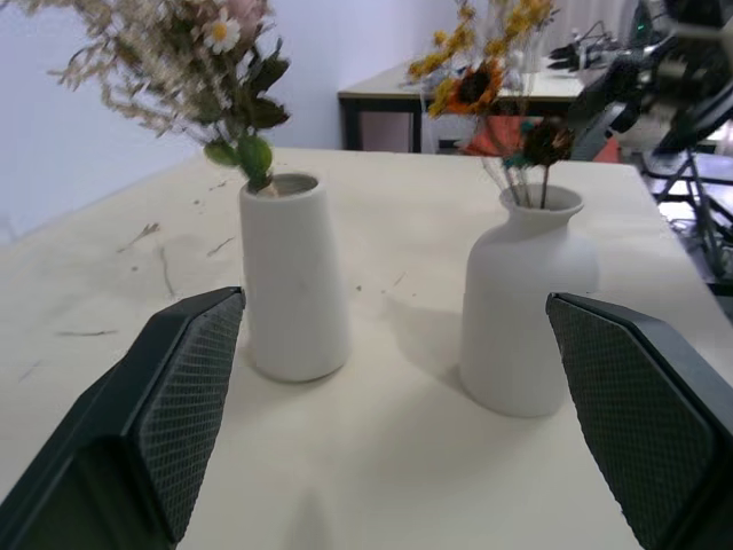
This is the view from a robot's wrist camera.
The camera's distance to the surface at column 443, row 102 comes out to 9 in.
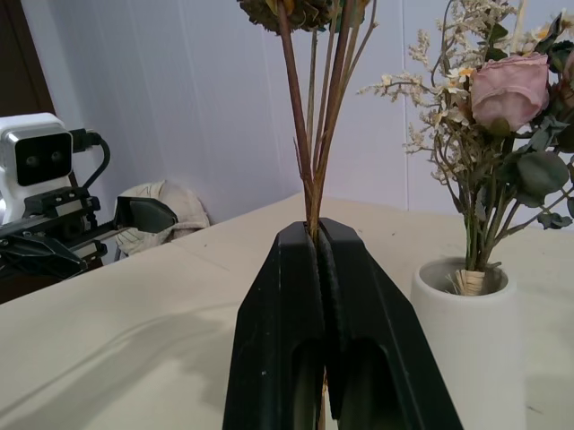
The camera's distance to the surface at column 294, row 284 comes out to 3 in.
